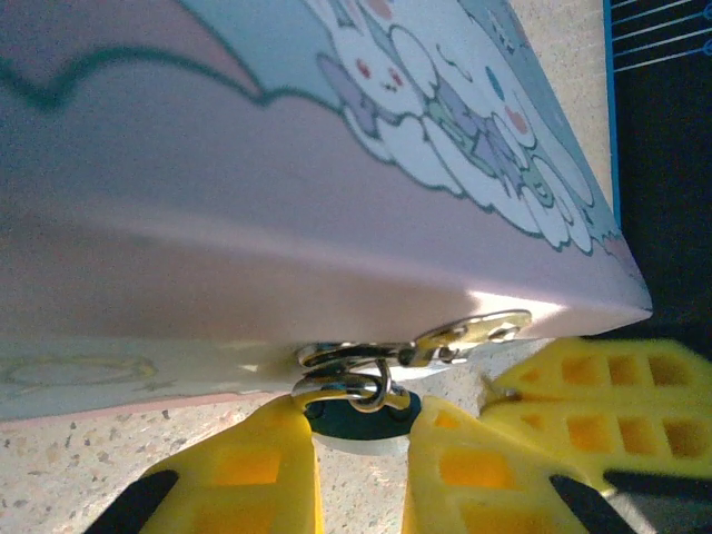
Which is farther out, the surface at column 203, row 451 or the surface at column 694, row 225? The surface at column 694, row 225.
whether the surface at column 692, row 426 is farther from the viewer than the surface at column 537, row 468 Yes.
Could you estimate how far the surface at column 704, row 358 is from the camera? About 4.9 inches.
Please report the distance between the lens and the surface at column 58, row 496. About 4.8 inches.
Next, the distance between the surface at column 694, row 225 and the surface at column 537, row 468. About 24.9 inches.
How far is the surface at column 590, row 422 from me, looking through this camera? About 4.9 inches.
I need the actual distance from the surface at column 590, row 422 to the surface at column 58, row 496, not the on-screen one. About 6.0 inches.
